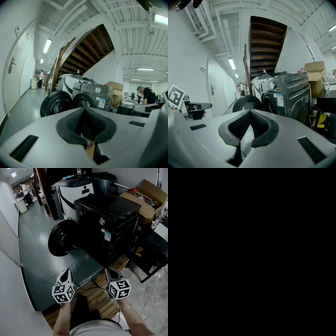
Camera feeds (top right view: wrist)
Query: Please report the distance between the lens and the machine at (292, 95).
A) 0.6m
B) 0.4m
Result: B
Query: hey which is further back, point (258, 97) or the door at (246, 103)
A) the door at (246, 103)
B) point (258, 97)
Result: B
Query: Point (281, 57) vs point (209, 91): how much deeper into the scene is the first?
A) 1.1m
B) 0.7m
C) 0.2m
D) 0.4m
Result: B
Query: How far from the machine at (292, 95) is the door at (246, 103)?
A) 0.7m
B) 1.9m
C) 1.1m
Result: A
Query: How far into the scene is point (290, 65), counting from the camera?
A) 1.1m
B) 0.5m
C) 1.6m
D) 0.8m
Result: C
Query: Need depth of point (235, 89) from the camera.
A) 0.6m
B) 1.2m
C) 4.5m
D) 2.3m
Result: C
Query: What's the distance to point (203, 89) from the camera position?
A) 0.3m
B) 0.5m
C) 1.0m
D) 1.9m
Result: C
Query: How much distance separates the camera from point (248, 68)?
A) 4.5m
B) 2.5m
Result: B
